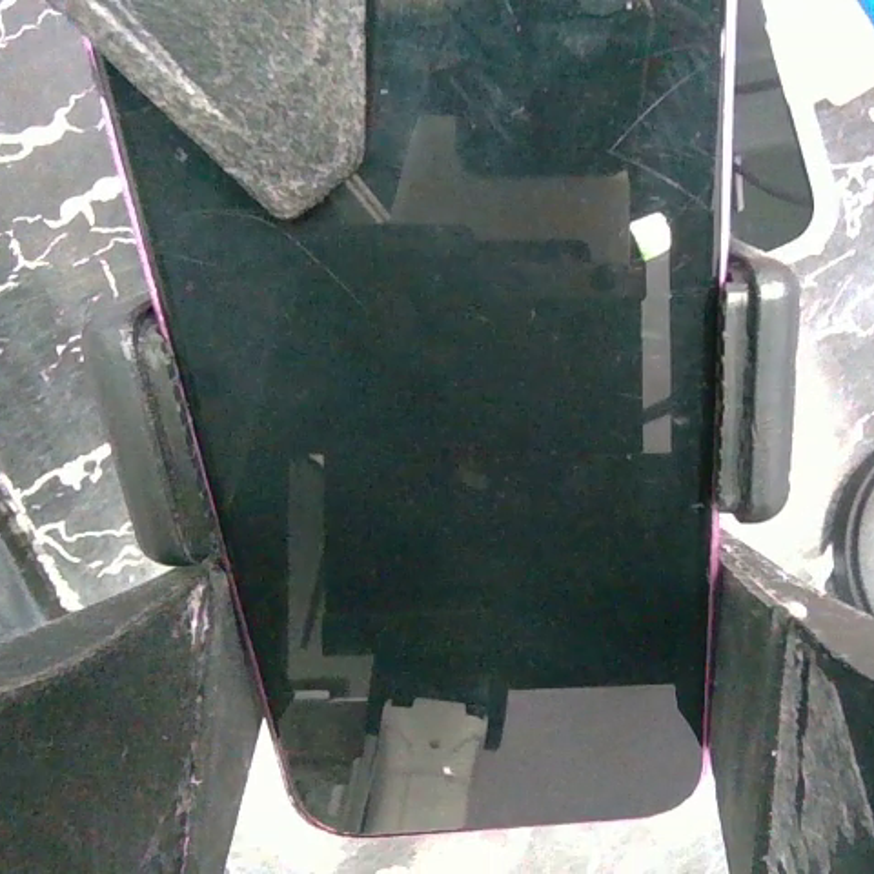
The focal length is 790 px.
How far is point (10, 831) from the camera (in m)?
0.066
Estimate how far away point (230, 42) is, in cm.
7.9
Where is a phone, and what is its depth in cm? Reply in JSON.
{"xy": [443, 337], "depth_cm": 10.2}
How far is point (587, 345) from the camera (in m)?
0.103
